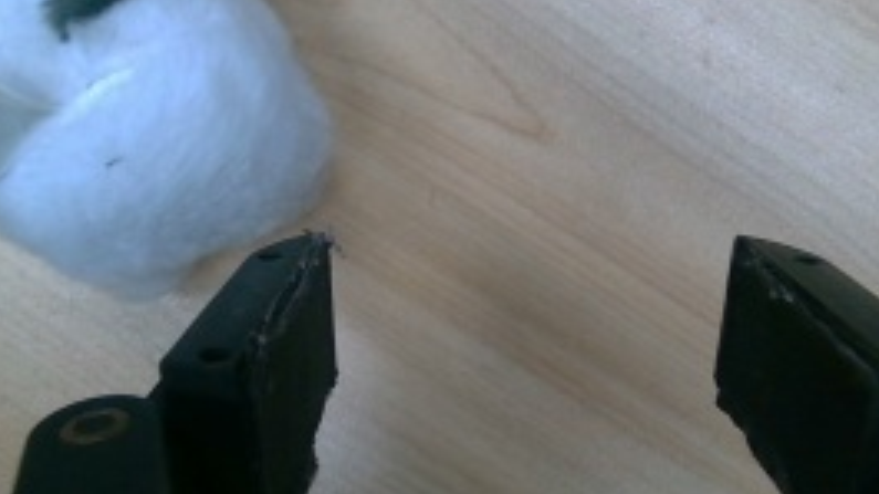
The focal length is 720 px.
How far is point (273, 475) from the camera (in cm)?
7.4
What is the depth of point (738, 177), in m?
0.144
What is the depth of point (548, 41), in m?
0.143
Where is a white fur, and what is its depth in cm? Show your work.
Location: (170, 167)
Edges: (16, 156), (271, 14)
Span in pixels = √((271 − 16)² + (156 − 14)²) = 292 px
Actual span ≈ 4.0 cm
Distance from the camera = focal length × actual span / span in pixels = 720 × 4.0 / 292 = 9.9 cm
